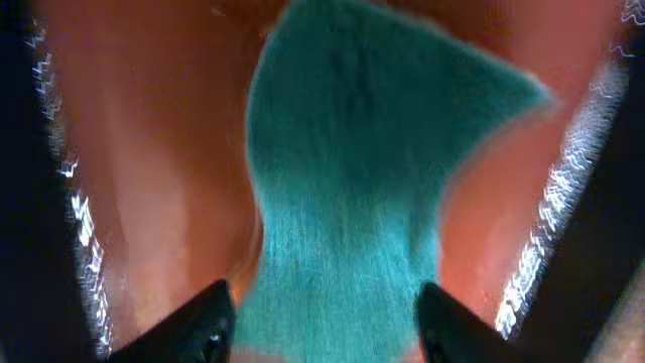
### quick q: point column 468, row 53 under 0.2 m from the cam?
yep

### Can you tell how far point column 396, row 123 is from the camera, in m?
about 0.089 m

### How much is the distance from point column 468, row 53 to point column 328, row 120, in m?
about 0.041 m

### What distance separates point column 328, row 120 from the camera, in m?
about 0.087 m

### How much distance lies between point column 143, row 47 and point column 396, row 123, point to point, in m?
about 0.076 m

